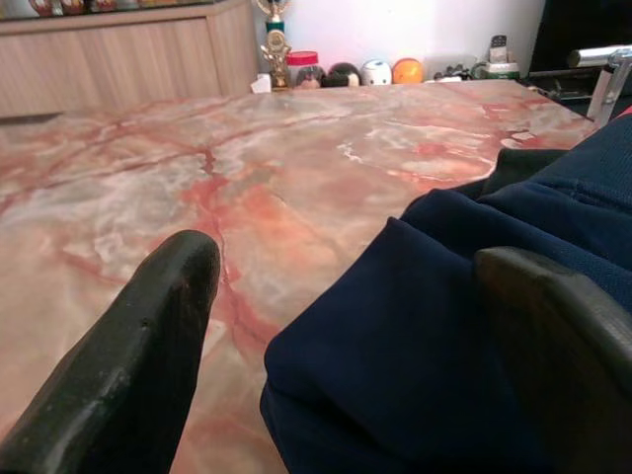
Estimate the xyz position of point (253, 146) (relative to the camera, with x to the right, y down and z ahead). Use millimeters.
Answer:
(-86, -118, 521)

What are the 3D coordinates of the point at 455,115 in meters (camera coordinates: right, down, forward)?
(0.198, -0.177, 0.579)

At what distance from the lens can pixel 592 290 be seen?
0.07m

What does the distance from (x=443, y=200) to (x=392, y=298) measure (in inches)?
1.44

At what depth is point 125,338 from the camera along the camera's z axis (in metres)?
0.06

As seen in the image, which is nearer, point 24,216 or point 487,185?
point 487,185

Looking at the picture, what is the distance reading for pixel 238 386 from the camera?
21.5 centimetres

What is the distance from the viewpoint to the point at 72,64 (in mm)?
801

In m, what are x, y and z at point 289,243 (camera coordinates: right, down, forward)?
(-0.024, 0.005, 0.324)

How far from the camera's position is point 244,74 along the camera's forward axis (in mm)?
986

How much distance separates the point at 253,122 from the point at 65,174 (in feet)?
0.86

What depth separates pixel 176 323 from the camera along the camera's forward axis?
0.07 meters

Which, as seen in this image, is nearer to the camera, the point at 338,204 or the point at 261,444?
the point at 261,444

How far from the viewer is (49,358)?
0.24 meters

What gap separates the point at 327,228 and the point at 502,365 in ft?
0.82

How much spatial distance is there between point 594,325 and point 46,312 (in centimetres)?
31.8

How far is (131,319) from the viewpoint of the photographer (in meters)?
0.07

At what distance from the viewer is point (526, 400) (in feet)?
0.27

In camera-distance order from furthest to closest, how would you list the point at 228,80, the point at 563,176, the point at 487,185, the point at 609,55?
the point at 228,80 → the point at 609,55 → the point at 487,185 → the point at 563,176

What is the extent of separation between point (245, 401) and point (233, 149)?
1.236 feet

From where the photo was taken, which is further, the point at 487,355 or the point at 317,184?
the point at 317,184

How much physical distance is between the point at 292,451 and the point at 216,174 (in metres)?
0.37

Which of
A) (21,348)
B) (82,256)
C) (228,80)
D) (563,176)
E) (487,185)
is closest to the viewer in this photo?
(563,176)
